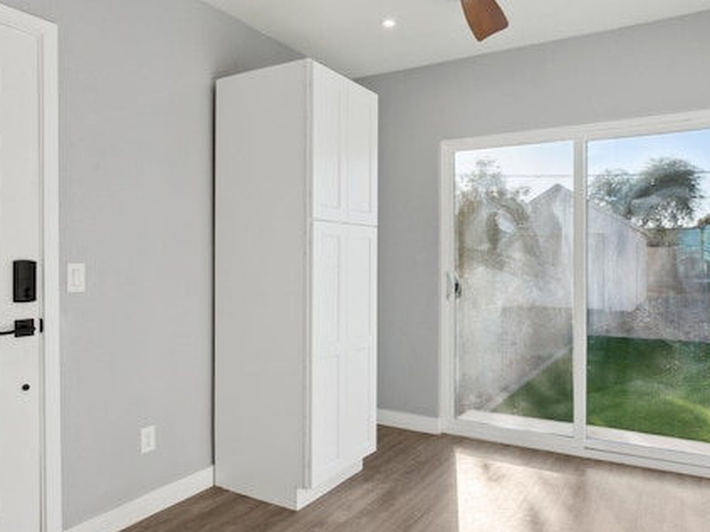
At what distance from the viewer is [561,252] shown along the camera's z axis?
3.46m

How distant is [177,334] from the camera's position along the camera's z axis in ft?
9.31

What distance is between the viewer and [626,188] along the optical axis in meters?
3.24

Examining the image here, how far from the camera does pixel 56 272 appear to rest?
2.28 meters

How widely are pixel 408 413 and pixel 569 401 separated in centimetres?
117

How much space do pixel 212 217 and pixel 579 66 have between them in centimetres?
246

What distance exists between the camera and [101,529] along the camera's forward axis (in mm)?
2453

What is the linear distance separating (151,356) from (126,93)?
128cm

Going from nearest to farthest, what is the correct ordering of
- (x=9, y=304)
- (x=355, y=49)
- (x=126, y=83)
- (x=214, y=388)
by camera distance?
1. (x=9, y=304)
2. (x=126, y=83)
3. (x=214, y=388)
4. (x=355, y=49)

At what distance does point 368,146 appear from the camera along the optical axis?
3179 millimetres

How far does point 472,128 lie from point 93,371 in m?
2.79

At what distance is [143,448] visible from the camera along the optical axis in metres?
2.66

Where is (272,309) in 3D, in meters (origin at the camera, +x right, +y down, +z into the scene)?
(-0.43, 0.23, 2.83)

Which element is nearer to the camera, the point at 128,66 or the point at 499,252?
the point at 128,66

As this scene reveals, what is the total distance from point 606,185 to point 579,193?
0.55 feet

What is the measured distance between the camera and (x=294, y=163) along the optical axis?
2.75 meters

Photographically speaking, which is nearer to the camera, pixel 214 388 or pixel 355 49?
pixel 214 388

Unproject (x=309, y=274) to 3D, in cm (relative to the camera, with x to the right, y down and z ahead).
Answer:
(-23, 4, 271)

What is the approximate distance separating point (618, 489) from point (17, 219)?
3188mm

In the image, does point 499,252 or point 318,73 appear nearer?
point 318,73

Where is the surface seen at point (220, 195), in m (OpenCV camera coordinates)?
(-0.74, -0.39, 3.00)

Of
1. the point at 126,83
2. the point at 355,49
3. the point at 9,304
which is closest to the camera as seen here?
the point at 9,304

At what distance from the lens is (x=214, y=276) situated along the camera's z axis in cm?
304
